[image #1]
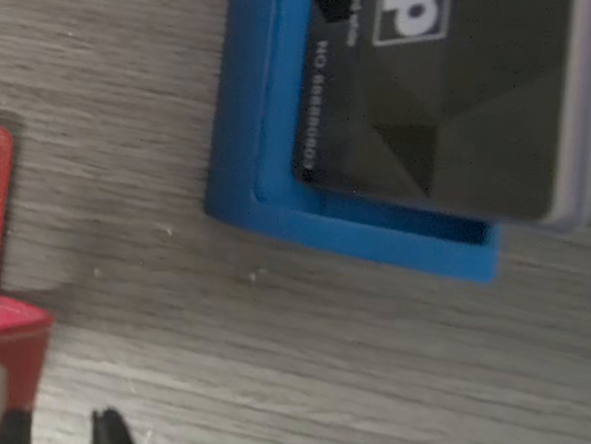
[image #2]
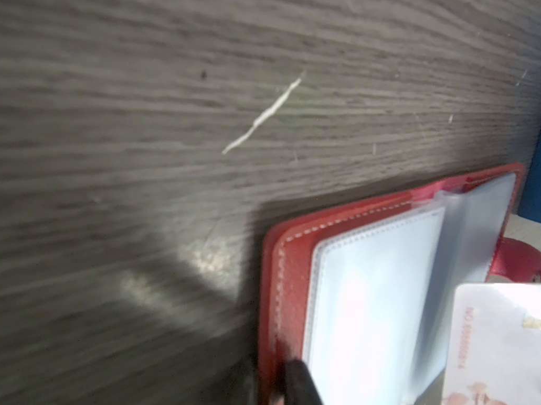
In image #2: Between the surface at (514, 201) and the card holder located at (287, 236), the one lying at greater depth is the surface at (514, 201).
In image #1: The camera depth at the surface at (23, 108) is 13.0 centimeters.
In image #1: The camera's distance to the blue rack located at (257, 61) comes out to 13.4 centimeters.
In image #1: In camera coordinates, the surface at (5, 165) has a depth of 12.6 centimeters.
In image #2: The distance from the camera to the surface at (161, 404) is 8.3 centimeters.
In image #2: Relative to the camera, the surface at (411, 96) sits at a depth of 10.4 centimeters.
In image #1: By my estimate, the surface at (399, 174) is 12.2 centimeters from the camera.
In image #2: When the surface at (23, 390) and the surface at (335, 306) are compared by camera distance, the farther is the surface at (335, 306).
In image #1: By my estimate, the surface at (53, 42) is 13.1 centimeters from the camera.
